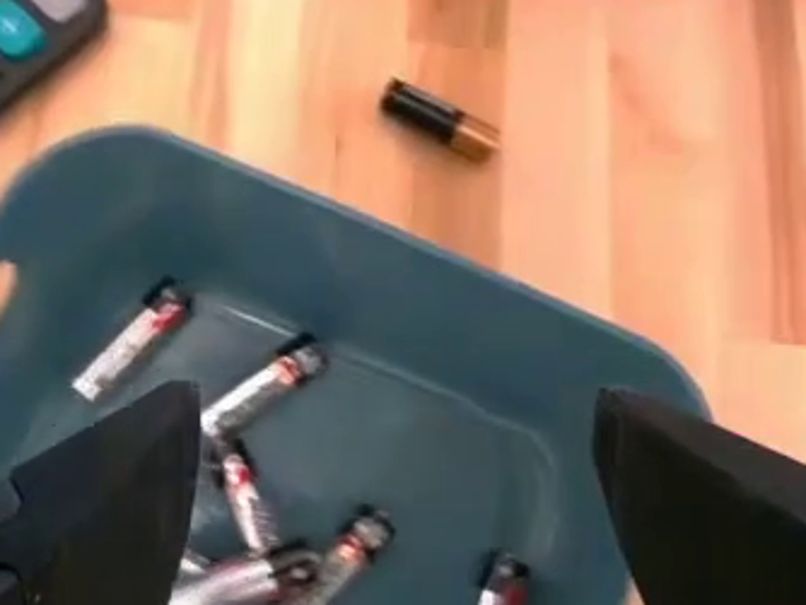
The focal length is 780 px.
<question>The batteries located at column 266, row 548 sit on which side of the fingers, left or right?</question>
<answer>left</answer>
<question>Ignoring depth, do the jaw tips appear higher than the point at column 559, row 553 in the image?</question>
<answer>yes</answer>
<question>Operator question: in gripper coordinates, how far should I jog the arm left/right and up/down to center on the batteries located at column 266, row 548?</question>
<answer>left 3.2 centimetres / down 10.6 centimetres</answer>
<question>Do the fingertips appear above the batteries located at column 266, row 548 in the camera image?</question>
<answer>yes</answer>
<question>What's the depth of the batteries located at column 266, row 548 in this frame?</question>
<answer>24.7 centimetres</answer>
